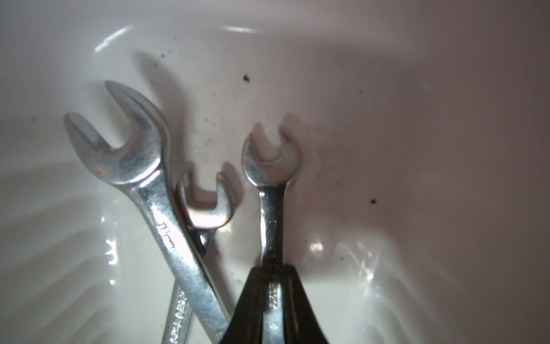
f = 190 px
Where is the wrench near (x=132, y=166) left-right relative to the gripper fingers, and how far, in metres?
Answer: left 0.053
